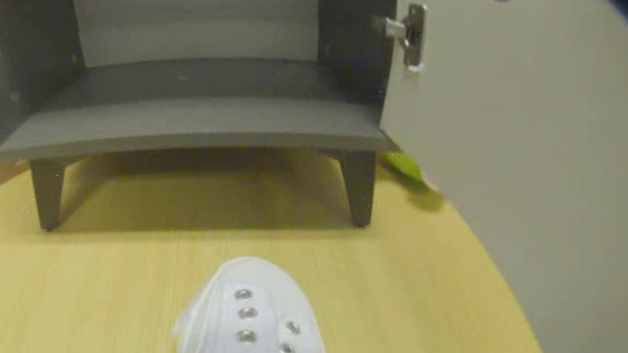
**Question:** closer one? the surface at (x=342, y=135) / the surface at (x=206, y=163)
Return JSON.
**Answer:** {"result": "surface at (x=342, y=135)"}

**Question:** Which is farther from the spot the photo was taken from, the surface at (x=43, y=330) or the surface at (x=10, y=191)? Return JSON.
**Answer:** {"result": "surface at (x=10, y=191)"}

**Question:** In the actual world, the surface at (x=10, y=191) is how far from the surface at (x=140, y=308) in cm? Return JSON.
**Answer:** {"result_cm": 32.3}

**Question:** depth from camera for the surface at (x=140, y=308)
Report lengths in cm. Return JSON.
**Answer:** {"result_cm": 25.5}

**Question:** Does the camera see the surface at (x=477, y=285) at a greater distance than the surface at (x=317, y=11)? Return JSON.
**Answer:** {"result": false}

